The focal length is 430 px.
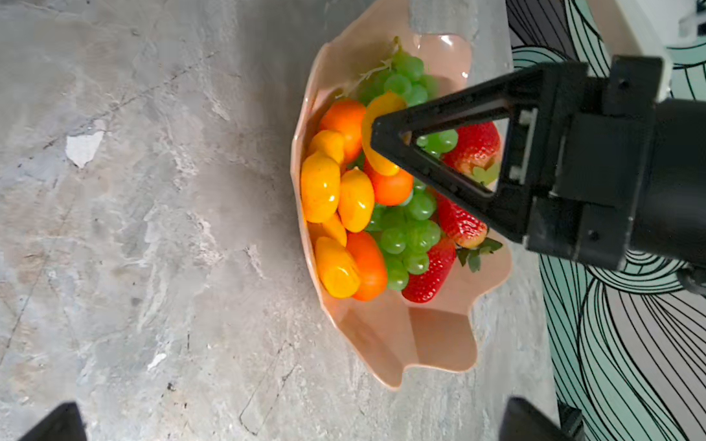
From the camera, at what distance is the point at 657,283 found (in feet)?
2.020

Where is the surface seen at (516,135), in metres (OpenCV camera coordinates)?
(0.062, -0.032, 0.179)

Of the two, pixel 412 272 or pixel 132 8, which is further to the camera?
pixel 412 272

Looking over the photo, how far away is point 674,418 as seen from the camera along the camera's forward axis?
25.06 inches

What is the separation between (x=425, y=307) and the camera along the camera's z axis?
1.176ft

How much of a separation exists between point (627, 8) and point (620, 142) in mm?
56

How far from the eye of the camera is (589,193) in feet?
0.496

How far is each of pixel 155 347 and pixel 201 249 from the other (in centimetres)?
5.5

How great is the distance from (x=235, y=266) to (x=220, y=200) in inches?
1.57

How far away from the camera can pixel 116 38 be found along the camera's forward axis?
0.211 metres

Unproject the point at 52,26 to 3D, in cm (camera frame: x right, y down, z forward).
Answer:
(-14.8, -8.9, 18.8)

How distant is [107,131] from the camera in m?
0.209

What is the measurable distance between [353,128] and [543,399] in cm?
47.4

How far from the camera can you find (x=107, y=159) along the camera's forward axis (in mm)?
209

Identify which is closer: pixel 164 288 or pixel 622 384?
pixel 164 288

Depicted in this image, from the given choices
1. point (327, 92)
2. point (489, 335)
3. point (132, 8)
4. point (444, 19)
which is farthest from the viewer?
point (489, 335)

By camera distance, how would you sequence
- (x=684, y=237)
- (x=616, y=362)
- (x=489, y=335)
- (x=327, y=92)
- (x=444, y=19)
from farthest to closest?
(x=616, y=362) > (x=489, y=335) > (x=444, y=19) > (x=327, y=92) > (x=684, y=237)

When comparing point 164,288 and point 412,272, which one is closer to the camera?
point 164,288

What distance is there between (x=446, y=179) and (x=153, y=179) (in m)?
0.154

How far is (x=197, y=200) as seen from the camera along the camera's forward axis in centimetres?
24.8

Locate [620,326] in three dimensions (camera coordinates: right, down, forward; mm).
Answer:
(346, 126, 649)

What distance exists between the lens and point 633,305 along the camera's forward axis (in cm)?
63.5

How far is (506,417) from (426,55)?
0.962ft
